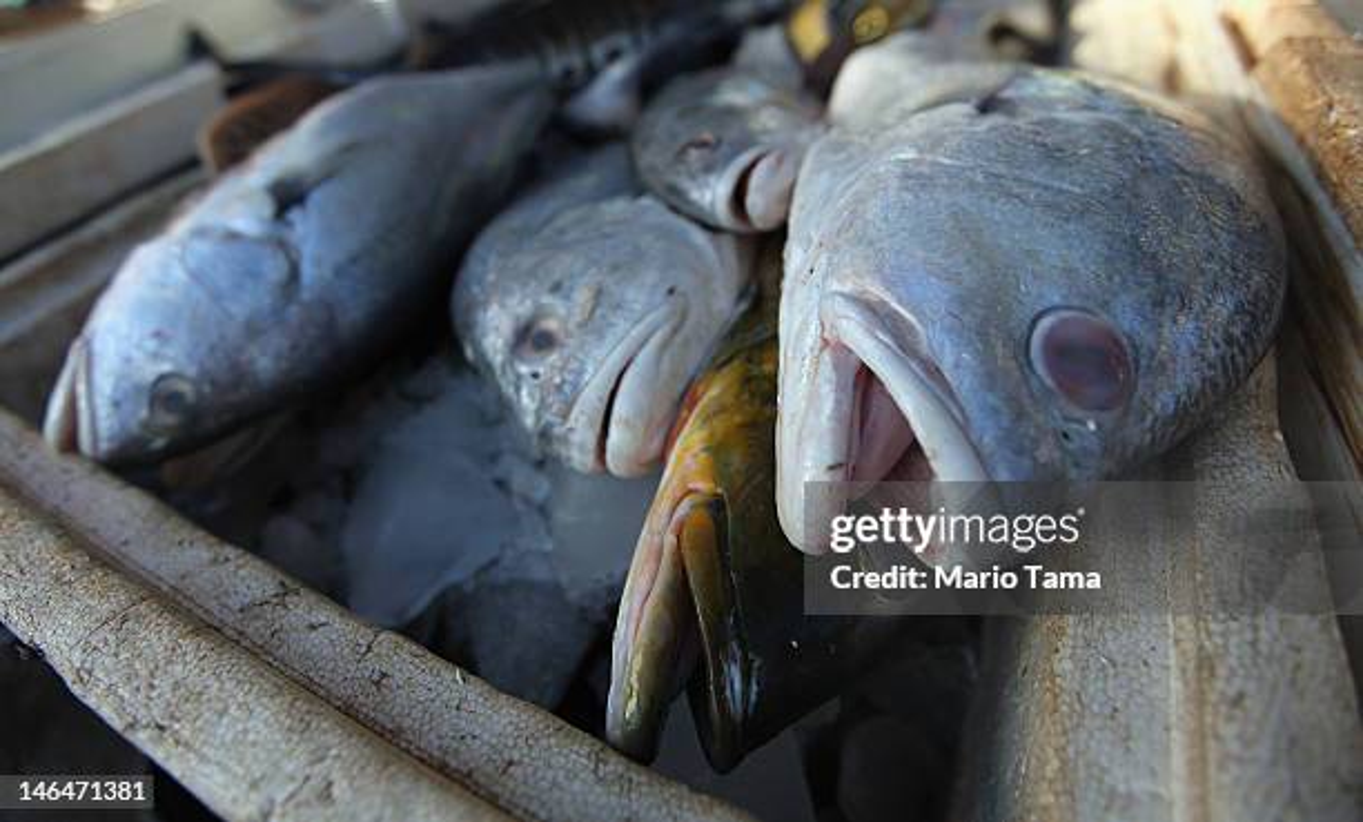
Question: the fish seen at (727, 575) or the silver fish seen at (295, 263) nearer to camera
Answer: the fish

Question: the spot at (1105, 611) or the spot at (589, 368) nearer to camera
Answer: the spot at (1105, 611)

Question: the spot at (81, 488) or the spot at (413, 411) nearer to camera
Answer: the spot at (81, 488)

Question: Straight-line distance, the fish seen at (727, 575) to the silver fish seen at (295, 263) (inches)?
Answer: 11.4 inches

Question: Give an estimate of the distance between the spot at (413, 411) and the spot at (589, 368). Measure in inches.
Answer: 5.8 inches

